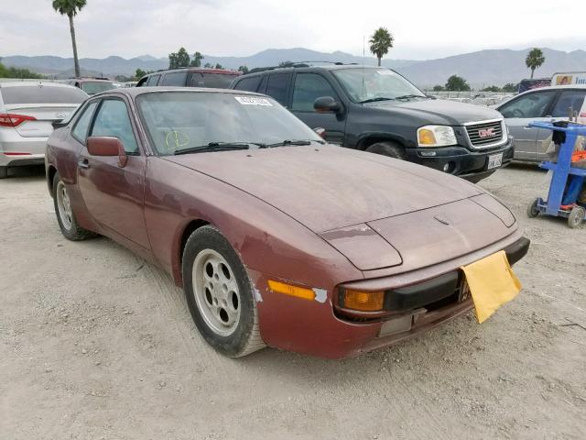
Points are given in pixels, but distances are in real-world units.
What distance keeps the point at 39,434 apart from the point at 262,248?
1.25 metres

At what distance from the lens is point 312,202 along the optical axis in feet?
7.50

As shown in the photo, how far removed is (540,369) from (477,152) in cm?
323

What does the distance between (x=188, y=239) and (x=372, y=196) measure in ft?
3.48

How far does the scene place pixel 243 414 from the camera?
2100 millimetres

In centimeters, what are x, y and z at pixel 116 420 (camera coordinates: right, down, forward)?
(-80, 90, 207)

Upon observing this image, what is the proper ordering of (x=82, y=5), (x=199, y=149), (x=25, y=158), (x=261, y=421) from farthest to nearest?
(x=82, y=5)
(x=25, y=158)
(x=199, y=149)
(x=261, y=421)

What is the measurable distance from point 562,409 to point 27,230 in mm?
4888

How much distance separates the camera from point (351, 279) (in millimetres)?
1895

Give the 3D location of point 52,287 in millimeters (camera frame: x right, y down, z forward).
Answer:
(-1800, 504, 3428)

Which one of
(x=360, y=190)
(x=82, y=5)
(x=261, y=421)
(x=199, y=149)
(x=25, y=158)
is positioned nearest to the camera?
(x=261, y=421)

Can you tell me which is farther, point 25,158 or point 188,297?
point 25,158

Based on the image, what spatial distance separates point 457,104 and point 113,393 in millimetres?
5366

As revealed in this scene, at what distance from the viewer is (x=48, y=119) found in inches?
281

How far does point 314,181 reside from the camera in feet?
8.46

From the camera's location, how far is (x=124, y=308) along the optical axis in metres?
3.11

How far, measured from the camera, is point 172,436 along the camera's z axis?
197cm

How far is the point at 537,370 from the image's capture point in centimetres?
239

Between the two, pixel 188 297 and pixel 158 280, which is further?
pixel 158 280

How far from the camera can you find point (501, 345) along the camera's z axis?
2.62 metres

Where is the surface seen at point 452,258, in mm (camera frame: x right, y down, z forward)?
(743, 181, 2127)

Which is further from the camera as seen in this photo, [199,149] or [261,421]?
[199,149]

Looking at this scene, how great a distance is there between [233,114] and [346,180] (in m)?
1.21
